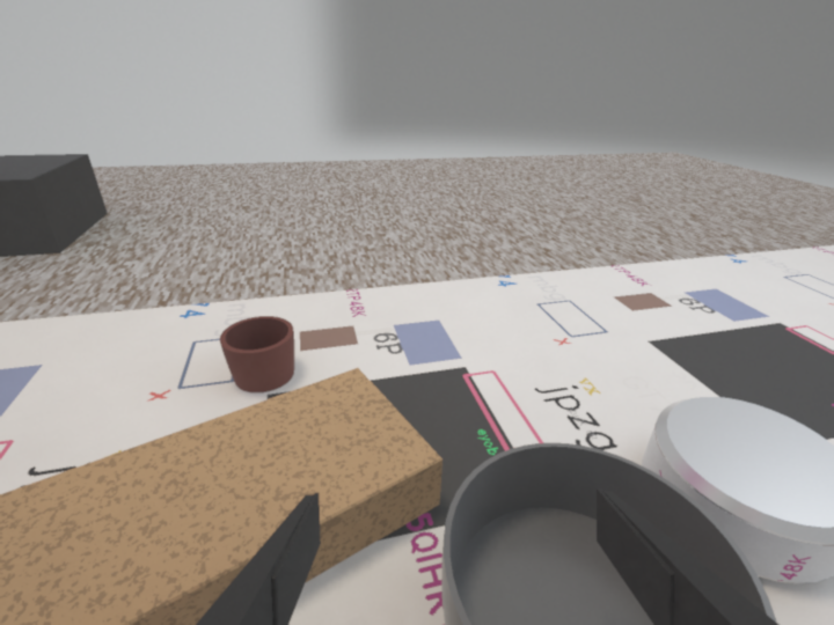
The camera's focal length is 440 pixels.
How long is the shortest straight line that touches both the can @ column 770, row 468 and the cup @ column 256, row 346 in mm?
214
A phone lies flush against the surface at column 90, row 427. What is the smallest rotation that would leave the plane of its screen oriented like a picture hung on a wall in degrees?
90
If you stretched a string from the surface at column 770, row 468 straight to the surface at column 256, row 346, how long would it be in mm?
296
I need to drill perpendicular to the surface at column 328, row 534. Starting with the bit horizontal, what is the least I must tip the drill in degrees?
0
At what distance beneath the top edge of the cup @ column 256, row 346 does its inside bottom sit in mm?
31
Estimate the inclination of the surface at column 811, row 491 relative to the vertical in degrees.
90
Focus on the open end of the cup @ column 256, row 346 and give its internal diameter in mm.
39
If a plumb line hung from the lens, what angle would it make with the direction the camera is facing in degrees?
61
